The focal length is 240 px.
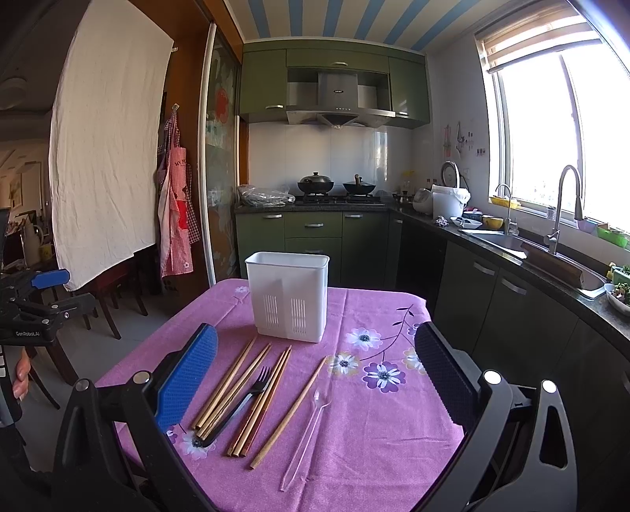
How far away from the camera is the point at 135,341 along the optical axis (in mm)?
1368

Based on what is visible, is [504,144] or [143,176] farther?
[504,144]

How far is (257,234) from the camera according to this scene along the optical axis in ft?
6.422

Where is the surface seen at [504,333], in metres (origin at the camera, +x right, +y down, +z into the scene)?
(0.694, 0.266, 0.648)

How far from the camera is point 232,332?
473mm

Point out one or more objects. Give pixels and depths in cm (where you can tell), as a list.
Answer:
- clear plastic spoon (309, 423)
- faucet (558, 213)
- black plastic fork (242, 400): 30.4 cm
- white slotted utensil holder (289, 295): 41.8 cm
- hanging white sheet (106, 138)
- purple flowered tablecloth (362, 453): 22.4 cm

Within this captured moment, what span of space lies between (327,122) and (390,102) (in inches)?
24.64

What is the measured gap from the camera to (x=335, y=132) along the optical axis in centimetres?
220.6

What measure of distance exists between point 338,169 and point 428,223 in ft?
4.285

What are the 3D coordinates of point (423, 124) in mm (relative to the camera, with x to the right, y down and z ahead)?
(1079, -1329, 1936)

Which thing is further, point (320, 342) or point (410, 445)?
point (320, 342)

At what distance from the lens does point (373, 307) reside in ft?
1.884

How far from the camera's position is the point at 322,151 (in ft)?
7.403

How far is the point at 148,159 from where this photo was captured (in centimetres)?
108.6

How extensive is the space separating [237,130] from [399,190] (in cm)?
171.4

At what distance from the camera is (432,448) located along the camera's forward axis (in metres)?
0.211

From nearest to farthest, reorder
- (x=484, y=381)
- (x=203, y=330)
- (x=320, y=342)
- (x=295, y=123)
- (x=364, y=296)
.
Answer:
(x=484, y=381) → (x=203, y=330) → (x=320, y=342) → (x=364, y=296) → (x=295, y=123)

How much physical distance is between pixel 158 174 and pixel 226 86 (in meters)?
0.913
